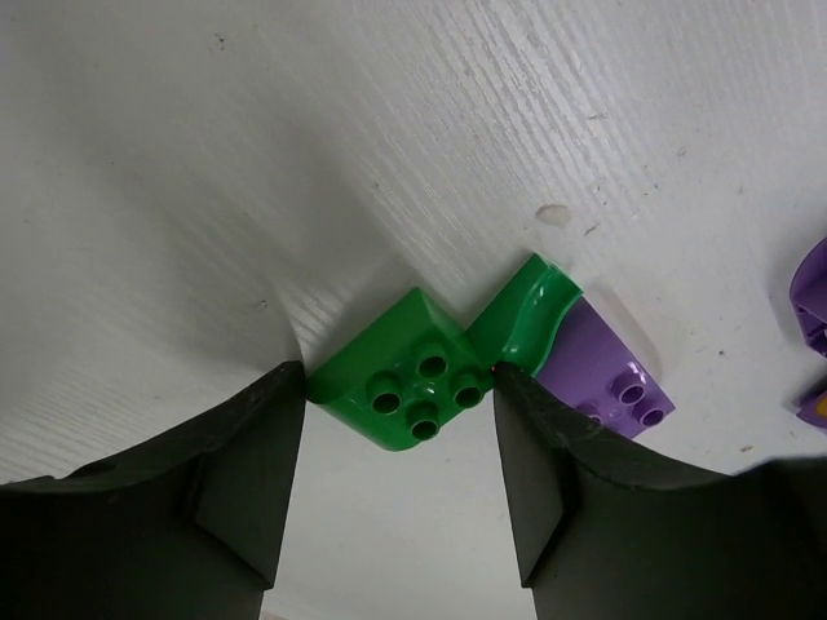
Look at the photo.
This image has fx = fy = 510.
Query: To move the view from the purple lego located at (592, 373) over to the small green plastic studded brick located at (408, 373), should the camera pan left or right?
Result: left
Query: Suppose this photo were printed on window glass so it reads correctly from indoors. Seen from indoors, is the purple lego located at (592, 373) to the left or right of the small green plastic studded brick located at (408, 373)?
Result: right
